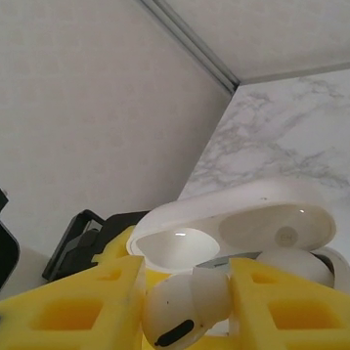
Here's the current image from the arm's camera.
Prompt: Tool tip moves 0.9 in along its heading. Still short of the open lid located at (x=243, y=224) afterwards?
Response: No.

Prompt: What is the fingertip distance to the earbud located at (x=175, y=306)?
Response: Around 0.9 cm to the earbud located at (x=175, y=306).

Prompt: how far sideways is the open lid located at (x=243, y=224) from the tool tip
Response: About 1.4 cm right, I think.

